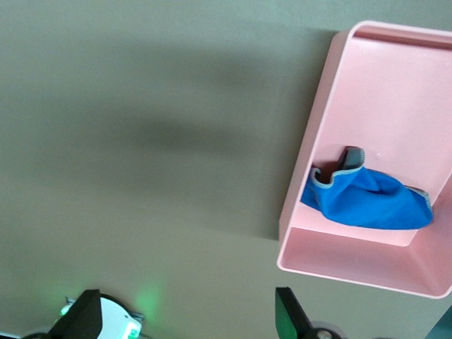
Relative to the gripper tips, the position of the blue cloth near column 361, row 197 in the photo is higher.
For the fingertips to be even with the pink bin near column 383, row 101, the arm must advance 0.251 metres.
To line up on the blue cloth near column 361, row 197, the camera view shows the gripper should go up.
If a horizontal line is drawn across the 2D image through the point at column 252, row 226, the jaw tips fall below it.
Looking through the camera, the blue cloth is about 0.415 metres away.
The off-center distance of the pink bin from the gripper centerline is 0.250 metres to the right.
